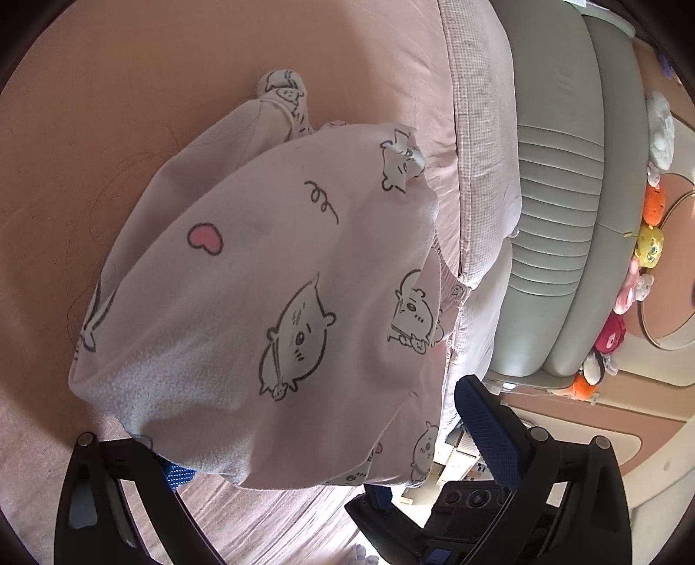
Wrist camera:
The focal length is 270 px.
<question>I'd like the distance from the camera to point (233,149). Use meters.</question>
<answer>0.056</answer>
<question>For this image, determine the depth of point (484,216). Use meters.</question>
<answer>0.351</answer>
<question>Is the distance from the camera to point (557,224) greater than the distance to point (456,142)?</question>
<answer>yes</answer>
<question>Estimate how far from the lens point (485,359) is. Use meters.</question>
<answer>0.855</answer>
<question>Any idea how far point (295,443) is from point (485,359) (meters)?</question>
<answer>0.969</answer>
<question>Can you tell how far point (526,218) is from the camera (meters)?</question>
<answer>0.609</answer>
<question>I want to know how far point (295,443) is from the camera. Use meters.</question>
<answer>0.075</answer>
